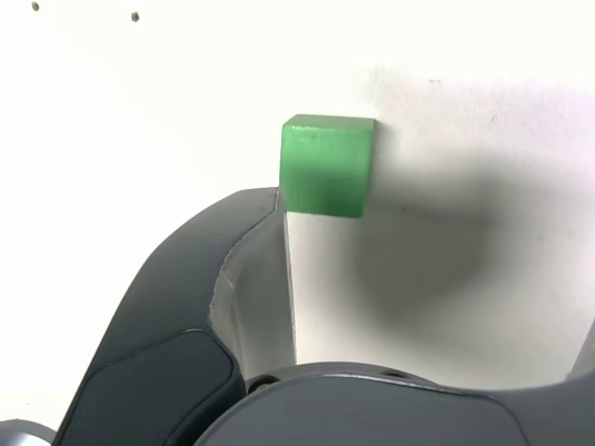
Q: distance between pixel (146, 79) and the green cube at (329, 165)?
They're about 11.6 cm apart.
How far is the green cube at (329, 165) from where the picture was taken?
Maybe 19.2 cm.
Is pixel (566, 120) set back farther from the camera than pixel (366, 260)? Answer yes or no.
no
Which is closest to the camera between pixel (334, 416) and pixel (146, 79)?
Pixel (334, 416), it seems.
How far is pixel (487, 359) from where the picture was taken?
It's 25.9 cm away.
What's the distance from my viewpoint to pixel (155, 120)?
Estimated at 23.9 cm.
How far does the camera sit from pixel (105, 29)?
22.5 cm or so.
